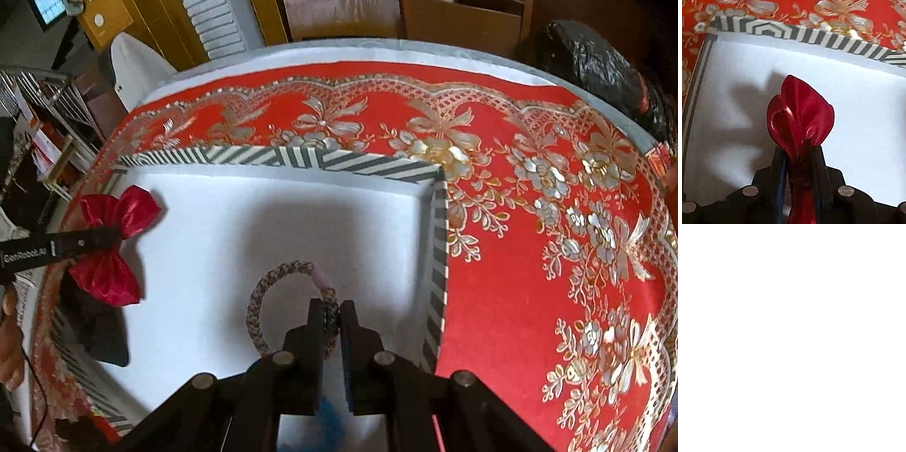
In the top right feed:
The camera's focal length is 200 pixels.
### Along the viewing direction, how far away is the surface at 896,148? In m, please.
0.173

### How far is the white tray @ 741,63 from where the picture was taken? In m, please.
0.165

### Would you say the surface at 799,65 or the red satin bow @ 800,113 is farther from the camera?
surface at 799,65

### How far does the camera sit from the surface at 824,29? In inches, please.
7.6

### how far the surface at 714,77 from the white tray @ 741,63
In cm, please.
2.6

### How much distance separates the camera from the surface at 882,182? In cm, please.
16.3

